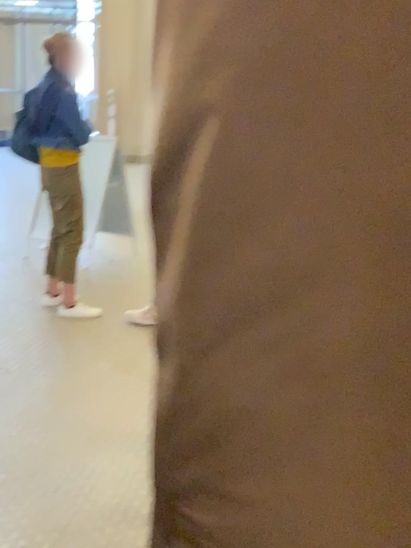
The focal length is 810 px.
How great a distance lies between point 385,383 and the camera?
354 millimetres

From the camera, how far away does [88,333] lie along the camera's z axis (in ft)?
15.1

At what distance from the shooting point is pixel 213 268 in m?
0.38

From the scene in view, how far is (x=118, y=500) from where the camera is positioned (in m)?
2.75

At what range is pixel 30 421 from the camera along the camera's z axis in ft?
11.1

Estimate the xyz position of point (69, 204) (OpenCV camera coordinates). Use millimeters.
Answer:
(-825, -424, 4914)

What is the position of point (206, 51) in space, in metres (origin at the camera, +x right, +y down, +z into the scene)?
(0.00, -0.10, 0.37)

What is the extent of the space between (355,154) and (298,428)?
123mm

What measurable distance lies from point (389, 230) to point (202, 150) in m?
0.09

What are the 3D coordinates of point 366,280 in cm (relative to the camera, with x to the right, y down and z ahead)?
(7, 0, 35)

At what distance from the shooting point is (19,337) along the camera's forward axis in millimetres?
4447

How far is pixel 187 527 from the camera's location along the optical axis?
426mm

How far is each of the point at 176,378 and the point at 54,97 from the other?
175 inches

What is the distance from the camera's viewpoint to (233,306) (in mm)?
375

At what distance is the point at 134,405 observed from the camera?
3595mm
